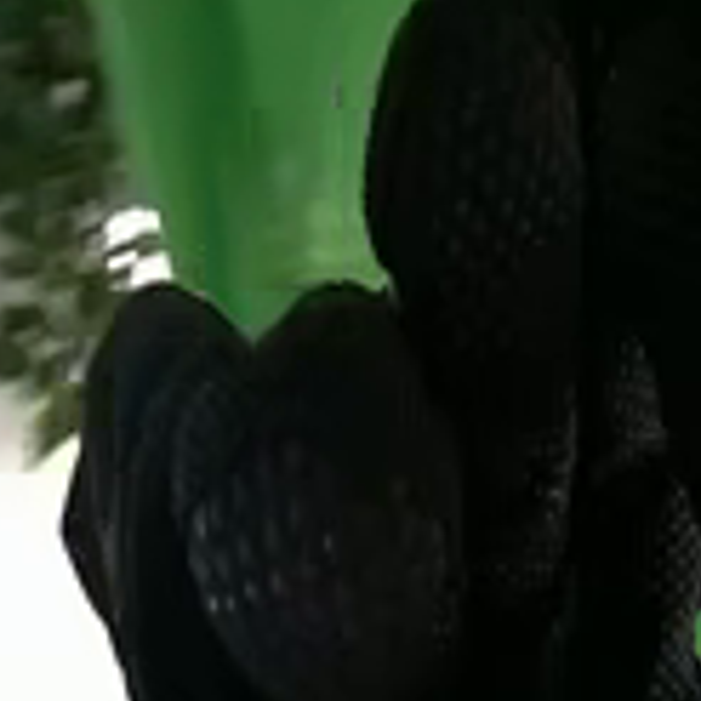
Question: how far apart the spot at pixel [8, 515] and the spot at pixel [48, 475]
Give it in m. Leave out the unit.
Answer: 0.19

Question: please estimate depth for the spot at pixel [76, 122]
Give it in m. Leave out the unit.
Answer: 2.64

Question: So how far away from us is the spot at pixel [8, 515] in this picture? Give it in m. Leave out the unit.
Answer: 2.75

